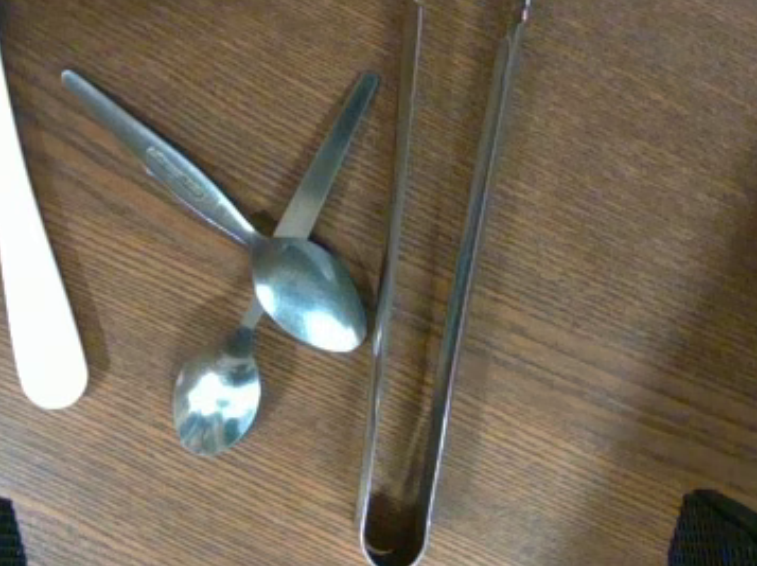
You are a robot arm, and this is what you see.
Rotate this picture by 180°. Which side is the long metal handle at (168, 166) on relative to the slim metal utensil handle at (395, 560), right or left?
Right.
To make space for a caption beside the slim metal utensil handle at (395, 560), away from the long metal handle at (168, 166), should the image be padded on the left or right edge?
Right.
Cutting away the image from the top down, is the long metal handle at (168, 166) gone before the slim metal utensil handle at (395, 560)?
Yes.
